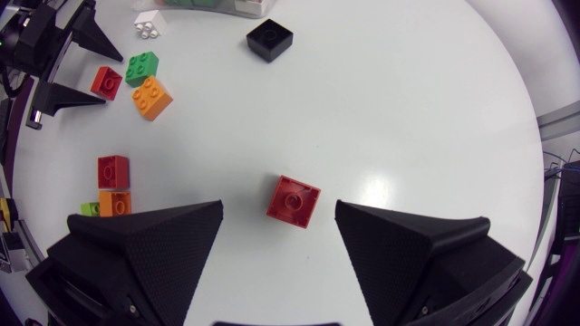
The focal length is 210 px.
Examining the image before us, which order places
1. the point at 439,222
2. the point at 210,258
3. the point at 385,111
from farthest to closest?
the point at 385,111, the point at 210,258, the point at 439,222

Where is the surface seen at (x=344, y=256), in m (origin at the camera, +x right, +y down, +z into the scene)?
(0.056, 0.093, 0.162)

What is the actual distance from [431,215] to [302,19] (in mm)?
258

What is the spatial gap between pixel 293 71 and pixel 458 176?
222mm

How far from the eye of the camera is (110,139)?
0.570 feet

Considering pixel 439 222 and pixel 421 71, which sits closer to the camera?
pixel 439 222

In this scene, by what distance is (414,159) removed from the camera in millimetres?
176

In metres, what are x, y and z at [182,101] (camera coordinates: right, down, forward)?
(-0.097, -0.049, 0.181)

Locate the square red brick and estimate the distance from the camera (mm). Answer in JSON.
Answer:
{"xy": [294, 201], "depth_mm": 153}

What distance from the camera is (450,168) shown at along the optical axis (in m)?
0.176

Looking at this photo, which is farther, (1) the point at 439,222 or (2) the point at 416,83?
(2) the point at 416,83

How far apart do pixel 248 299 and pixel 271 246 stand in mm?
60

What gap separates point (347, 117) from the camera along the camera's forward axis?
181mm

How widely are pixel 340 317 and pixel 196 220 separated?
0.182 m

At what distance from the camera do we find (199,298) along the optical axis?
15.2 centimetres

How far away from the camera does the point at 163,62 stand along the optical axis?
18.8 cm

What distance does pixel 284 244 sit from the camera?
0.163 metres

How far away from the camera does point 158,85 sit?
0.533 ft
